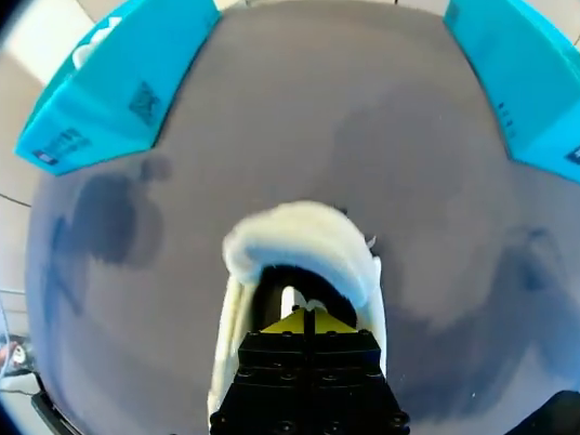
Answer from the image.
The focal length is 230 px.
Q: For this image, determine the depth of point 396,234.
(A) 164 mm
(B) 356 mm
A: A
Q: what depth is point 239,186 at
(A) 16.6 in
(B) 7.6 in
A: B
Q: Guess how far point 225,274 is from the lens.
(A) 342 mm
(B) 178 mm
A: B
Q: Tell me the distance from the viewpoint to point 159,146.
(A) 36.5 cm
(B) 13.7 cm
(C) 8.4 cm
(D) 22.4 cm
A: D
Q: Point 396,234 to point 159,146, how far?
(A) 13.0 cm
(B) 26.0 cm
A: B
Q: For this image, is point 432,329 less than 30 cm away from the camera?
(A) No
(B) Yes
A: B
